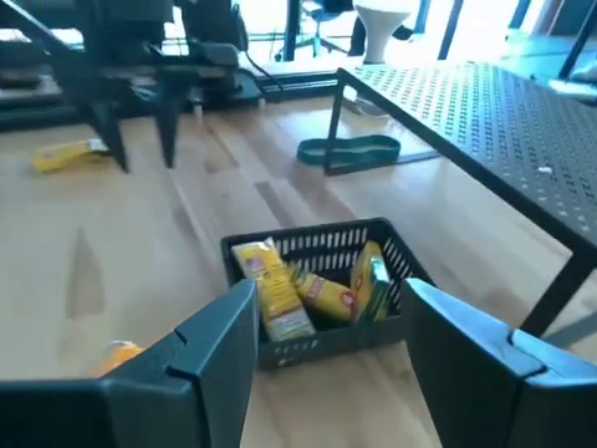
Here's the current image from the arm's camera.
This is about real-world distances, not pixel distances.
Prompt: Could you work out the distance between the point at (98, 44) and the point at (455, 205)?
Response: About 416 mm.

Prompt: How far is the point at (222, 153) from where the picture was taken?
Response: About 548 mm.

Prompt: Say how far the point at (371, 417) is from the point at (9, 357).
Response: About 268 mm.

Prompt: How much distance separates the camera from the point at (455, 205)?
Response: About 501 mm.

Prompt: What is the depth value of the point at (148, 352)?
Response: About 65 mm.

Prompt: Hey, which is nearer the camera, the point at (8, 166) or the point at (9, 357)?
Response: The point at (9, 357).

